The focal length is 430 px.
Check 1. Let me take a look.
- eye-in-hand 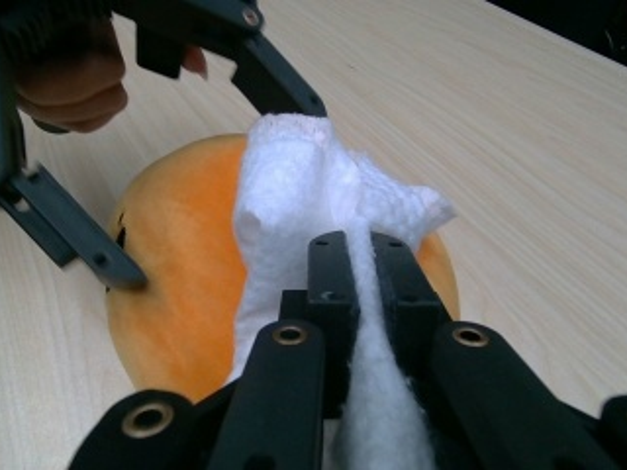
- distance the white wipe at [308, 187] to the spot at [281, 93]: 5.0 cm
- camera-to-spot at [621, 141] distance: 34.4 cm
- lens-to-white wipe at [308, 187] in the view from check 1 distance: 11.9 cm
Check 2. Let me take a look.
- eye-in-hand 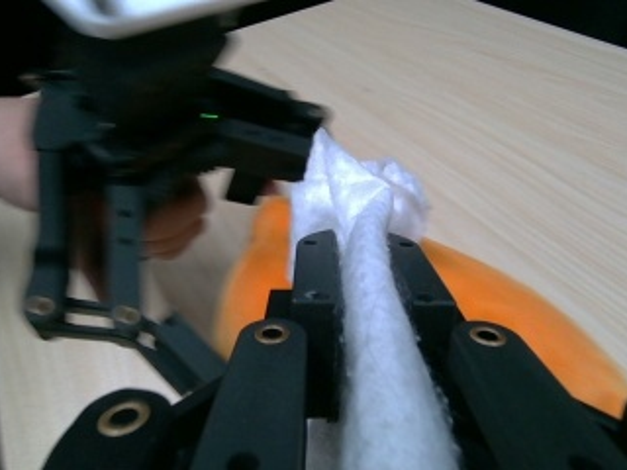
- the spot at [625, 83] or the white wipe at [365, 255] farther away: The spot at [625, 83]
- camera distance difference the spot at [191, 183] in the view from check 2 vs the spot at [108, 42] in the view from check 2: 6.3 cm
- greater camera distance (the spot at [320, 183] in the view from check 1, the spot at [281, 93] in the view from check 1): The spot at [281, 93] in the view from check 1
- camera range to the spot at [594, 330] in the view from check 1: 22.5 cm
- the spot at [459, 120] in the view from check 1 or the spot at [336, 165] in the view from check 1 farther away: The spot at [459, 120] in the view from check 1
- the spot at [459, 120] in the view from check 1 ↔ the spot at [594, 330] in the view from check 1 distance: 19.3 cm
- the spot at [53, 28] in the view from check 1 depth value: 14.6 cm
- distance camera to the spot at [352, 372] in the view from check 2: 7.3 cm
